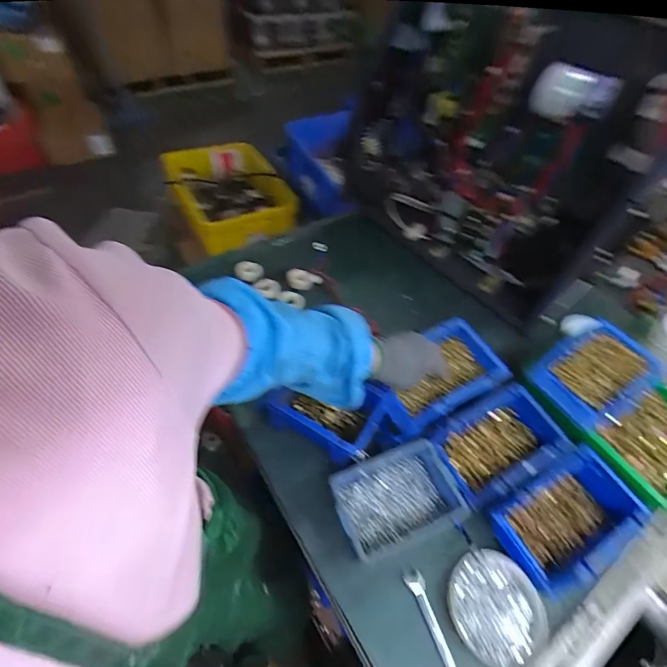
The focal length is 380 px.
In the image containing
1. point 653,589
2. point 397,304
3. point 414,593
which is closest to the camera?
point 414,593

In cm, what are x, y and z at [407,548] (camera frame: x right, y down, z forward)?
(9.1, 26.3, 46.6)

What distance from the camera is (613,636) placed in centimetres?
46.6

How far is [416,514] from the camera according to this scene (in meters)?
0.502

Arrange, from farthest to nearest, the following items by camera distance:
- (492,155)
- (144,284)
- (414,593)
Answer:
(492,155) > (414,593) > (144,284)

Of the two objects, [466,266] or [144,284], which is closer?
[144,284]

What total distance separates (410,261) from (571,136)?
0.337 metres

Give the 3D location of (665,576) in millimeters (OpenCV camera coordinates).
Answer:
(440, 322, 505)

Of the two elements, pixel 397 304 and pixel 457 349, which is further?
pixel 397 304

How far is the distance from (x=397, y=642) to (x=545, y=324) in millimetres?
538

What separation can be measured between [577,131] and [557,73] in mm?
87

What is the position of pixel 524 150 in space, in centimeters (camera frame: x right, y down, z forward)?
(31.2, -30.0, 62.4)

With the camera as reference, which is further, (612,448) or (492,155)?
(492,155)

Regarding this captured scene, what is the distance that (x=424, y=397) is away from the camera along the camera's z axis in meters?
0.566

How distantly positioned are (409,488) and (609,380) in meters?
0.318

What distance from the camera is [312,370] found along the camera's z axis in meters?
0.411

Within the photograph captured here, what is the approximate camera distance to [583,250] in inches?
21.98

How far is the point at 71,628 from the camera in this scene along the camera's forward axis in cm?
15.8

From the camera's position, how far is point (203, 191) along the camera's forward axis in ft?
5.567

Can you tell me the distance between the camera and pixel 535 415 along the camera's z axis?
1.808ft

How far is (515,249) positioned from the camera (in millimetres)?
692

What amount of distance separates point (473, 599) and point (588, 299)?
713mm

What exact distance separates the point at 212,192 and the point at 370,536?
1625mm
